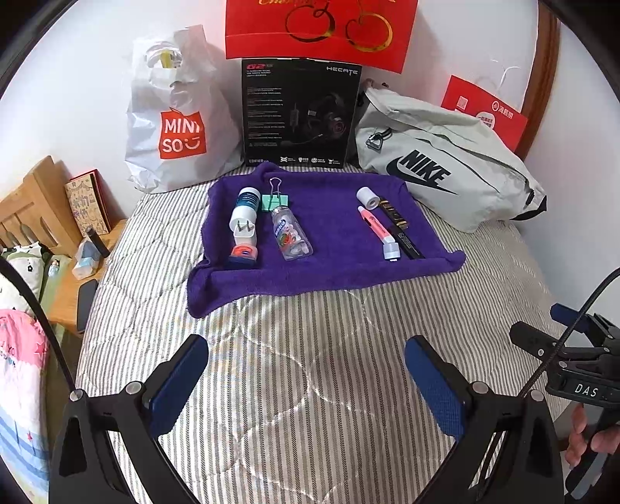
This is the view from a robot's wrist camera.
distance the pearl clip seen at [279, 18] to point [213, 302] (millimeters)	no pearl clip in view
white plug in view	yes
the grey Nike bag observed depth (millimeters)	344
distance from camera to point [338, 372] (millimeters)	240
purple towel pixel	[333, 271]
